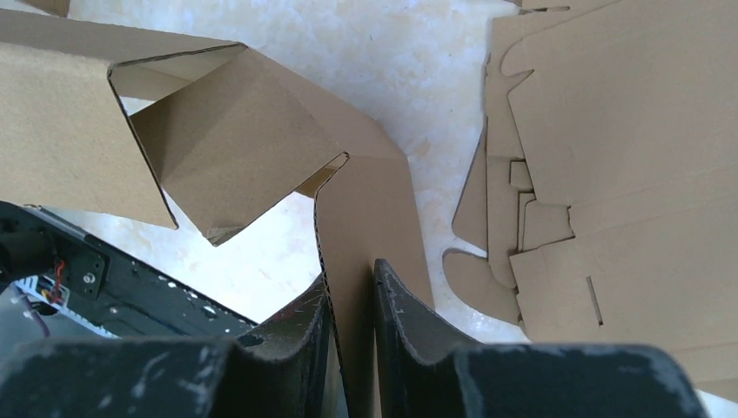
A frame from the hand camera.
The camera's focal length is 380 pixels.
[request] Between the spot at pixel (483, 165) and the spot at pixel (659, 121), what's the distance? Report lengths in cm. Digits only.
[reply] 15.2
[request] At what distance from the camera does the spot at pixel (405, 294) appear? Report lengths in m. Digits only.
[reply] 0.102
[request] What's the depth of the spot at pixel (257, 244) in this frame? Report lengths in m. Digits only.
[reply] 0.456
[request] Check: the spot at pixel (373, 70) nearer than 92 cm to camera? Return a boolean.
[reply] true
